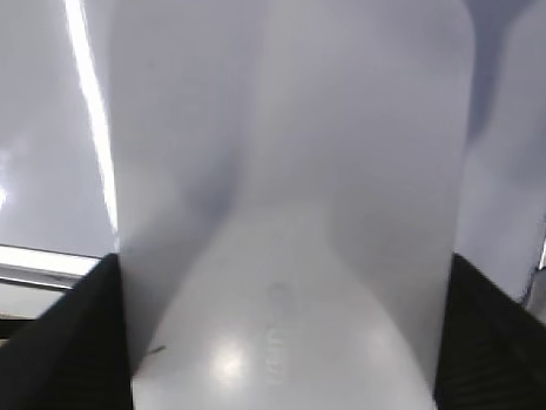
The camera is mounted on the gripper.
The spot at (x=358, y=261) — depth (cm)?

It's about 10.2 cm away.

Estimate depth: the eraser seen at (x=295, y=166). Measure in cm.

Its depth is about 9.6 cm.

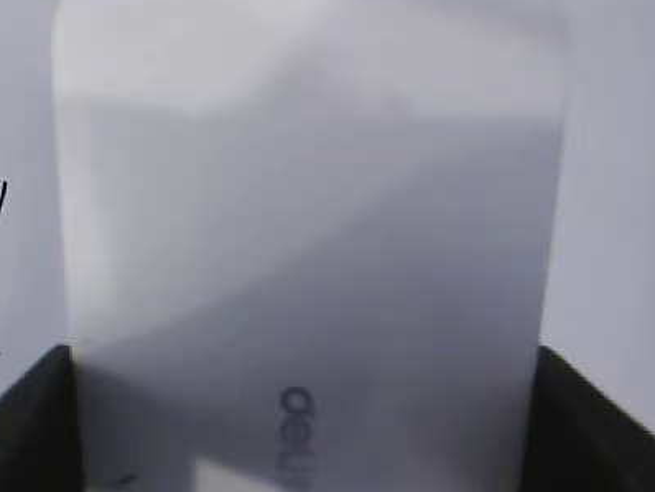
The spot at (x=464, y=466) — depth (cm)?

It's about 10.9 cm away.

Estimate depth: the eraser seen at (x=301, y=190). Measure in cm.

Its depth is about 9.6 cm.

